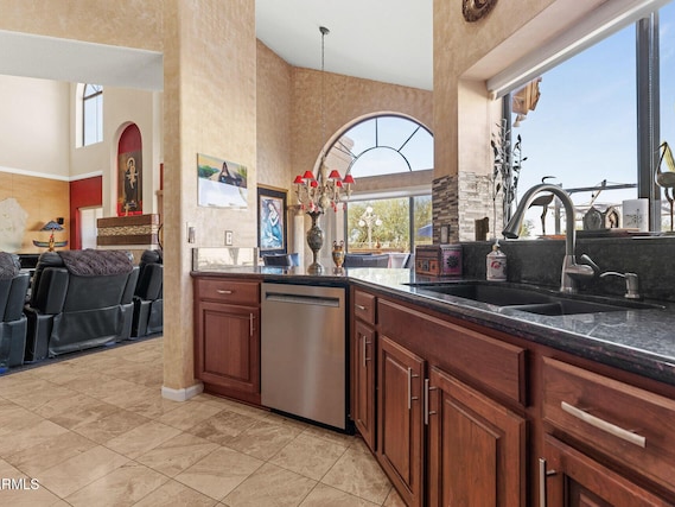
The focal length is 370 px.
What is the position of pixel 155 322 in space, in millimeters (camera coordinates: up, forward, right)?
(-848, 4494, -2235)

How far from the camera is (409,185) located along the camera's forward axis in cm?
748

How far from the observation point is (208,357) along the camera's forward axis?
2594mm

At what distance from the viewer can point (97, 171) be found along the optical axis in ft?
32.0

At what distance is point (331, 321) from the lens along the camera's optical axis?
2.03 m

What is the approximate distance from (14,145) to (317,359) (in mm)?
11844

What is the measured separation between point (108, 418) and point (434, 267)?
2.23 m

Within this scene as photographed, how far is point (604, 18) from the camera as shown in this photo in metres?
1.82

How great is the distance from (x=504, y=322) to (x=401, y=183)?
275 inches

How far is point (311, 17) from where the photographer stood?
5591 mm

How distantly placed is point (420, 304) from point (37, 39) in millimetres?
3342

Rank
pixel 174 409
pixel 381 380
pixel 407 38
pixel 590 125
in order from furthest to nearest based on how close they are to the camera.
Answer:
pixel 407 38 > pixel 174 409 > pixel 590 125 > pixel 381 380

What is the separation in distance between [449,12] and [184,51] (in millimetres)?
1871

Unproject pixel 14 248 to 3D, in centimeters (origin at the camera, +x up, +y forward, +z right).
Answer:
(12, 959, -851)

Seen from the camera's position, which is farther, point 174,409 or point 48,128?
point 48,128

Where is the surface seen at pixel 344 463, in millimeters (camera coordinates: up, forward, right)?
(-1031, 1797, 35)

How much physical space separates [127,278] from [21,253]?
27.5ft

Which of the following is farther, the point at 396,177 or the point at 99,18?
the point at 396,177

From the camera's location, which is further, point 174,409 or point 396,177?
point 396,177

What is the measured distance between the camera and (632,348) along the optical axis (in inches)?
23.4

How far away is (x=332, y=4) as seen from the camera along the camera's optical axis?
493 centimetres

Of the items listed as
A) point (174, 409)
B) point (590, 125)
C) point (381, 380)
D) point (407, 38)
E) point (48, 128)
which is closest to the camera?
point (381, 380)

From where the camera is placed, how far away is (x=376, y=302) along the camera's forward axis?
169 cm
